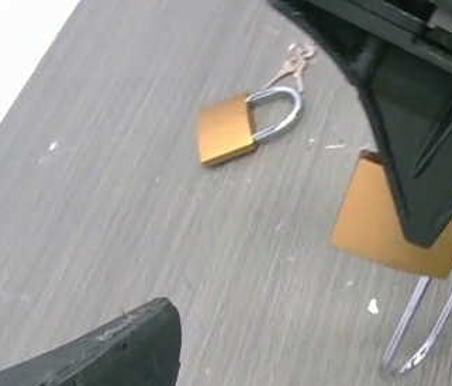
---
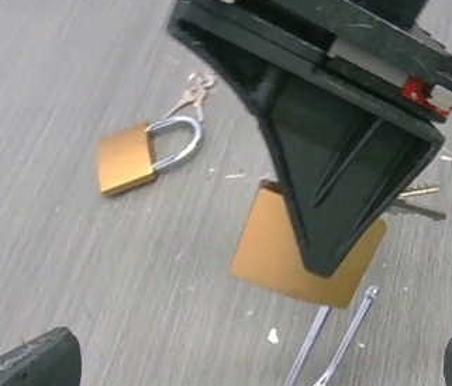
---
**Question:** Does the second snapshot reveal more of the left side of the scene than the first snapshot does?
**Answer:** no

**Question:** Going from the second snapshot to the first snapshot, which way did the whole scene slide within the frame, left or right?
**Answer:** right

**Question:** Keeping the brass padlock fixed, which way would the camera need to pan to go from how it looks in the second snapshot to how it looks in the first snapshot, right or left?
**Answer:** left

